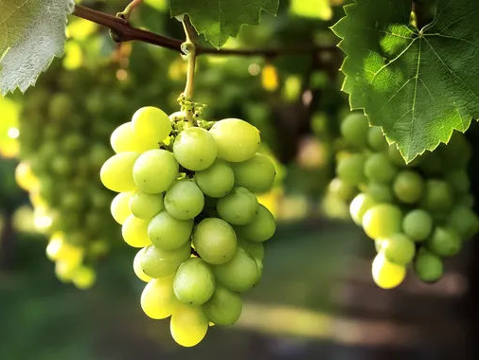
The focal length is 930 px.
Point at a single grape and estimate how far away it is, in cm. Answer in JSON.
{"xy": [164, 260], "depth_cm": 45.1}
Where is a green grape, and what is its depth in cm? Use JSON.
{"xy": [235, 139], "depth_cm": 45.5}
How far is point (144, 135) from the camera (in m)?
0.463
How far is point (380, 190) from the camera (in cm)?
58.0
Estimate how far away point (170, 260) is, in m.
0.453
